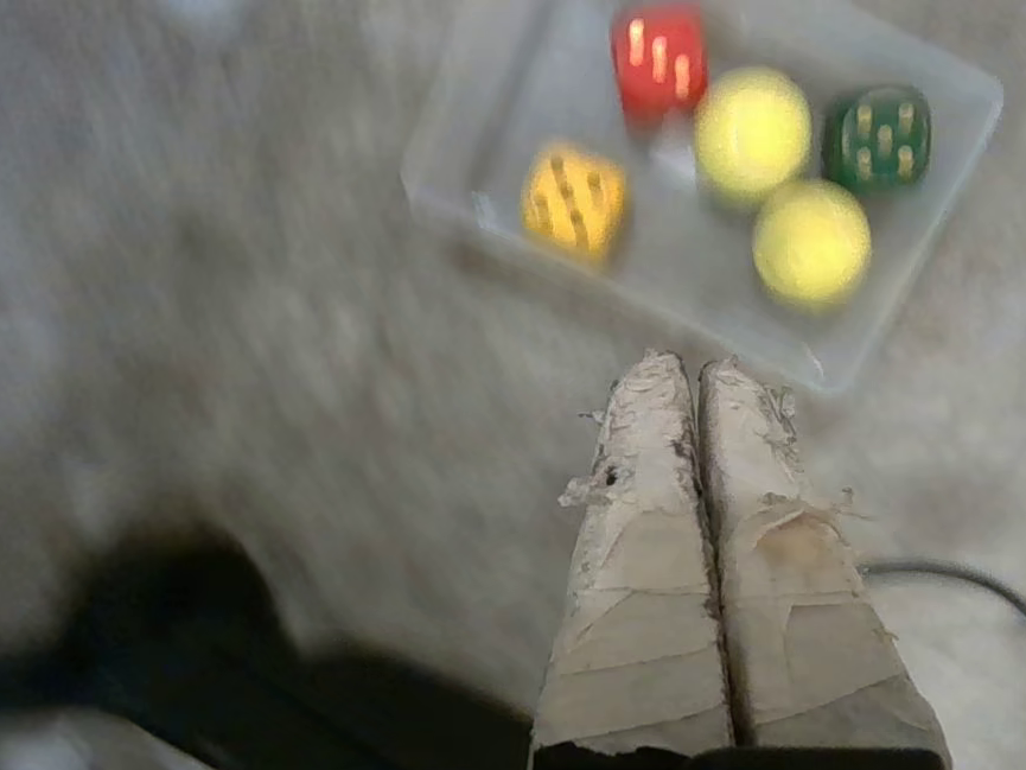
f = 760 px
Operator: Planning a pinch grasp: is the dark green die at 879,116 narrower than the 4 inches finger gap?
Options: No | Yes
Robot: Yes
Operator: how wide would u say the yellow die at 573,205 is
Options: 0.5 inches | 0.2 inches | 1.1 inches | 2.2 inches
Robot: 2.2 inches
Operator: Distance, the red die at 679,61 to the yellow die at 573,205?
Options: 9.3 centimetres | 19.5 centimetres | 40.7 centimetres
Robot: 9.3 centimetres
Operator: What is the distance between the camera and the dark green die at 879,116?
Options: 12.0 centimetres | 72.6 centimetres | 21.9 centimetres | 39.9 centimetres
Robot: 39.9 centimetres
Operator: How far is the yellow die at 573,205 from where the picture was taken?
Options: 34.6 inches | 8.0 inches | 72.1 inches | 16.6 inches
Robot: 16.6 inches
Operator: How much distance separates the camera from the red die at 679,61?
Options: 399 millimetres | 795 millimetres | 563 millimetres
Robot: 399 millimetres
